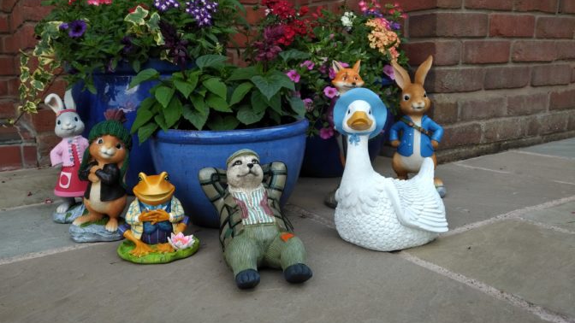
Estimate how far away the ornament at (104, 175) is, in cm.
81.3
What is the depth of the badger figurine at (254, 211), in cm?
69.2
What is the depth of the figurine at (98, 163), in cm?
81.3
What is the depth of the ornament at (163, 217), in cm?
73.3
